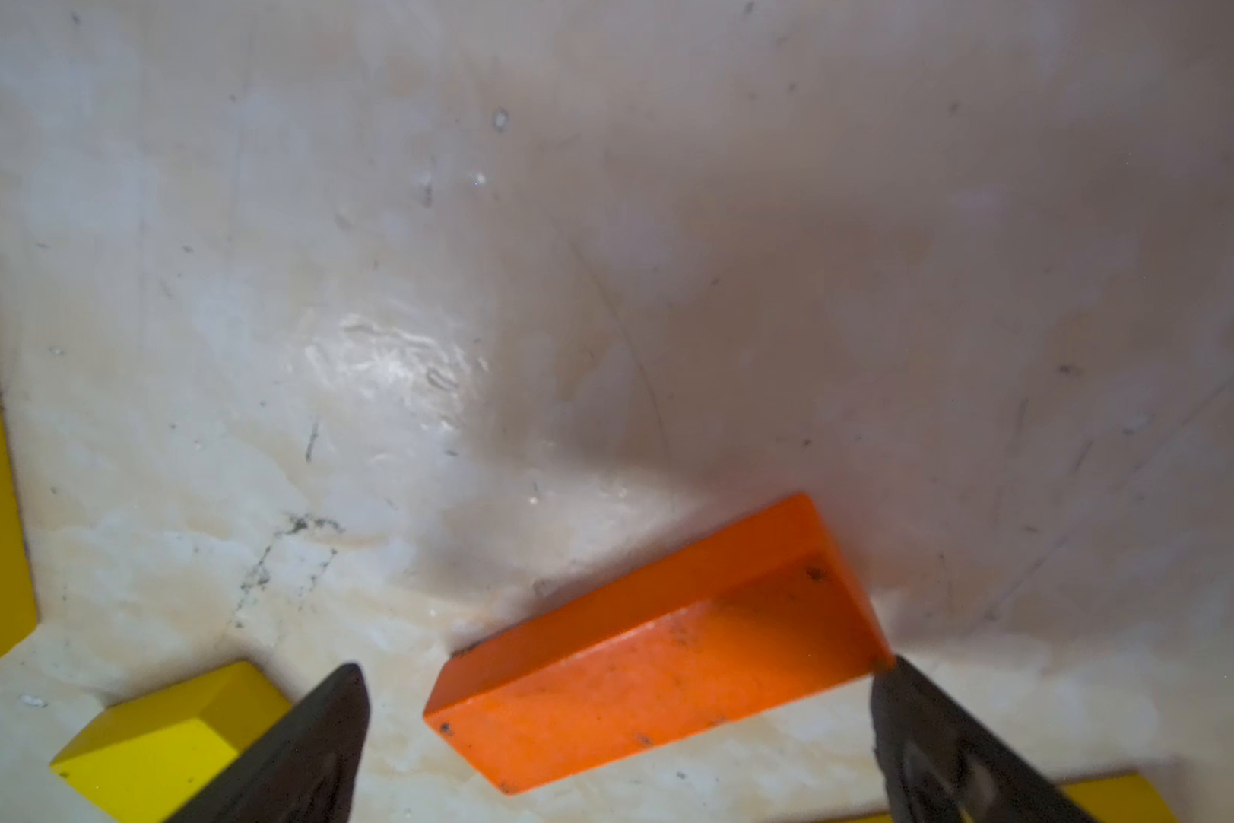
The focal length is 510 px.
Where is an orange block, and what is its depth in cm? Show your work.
Position in the image: (739, 626)
Edges: (612, 583), (682, 738)
Size in pixels = √((682 − 612)² + (738 − 583)²) = 170 px
Actual size ≈ 3.1 cm
Depth = focal length × actual size ÷ size in pixels = 510 × 3.1 ÷ 170 = 9.3 cm
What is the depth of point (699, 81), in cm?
6.7
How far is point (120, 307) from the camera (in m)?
0.090
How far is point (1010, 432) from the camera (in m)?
0.083
